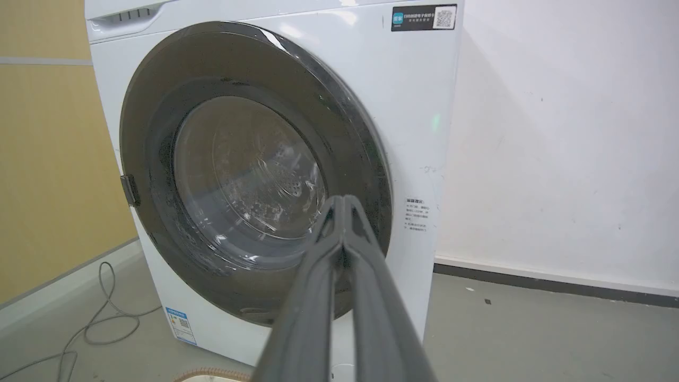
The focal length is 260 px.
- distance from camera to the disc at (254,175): 18.5 in.
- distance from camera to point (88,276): 36.9 in.
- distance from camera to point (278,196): 18.3 in.
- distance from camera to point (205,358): 25.8 in.
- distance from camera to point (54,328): 29.0 in.
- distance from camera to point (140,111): 15.8 in.
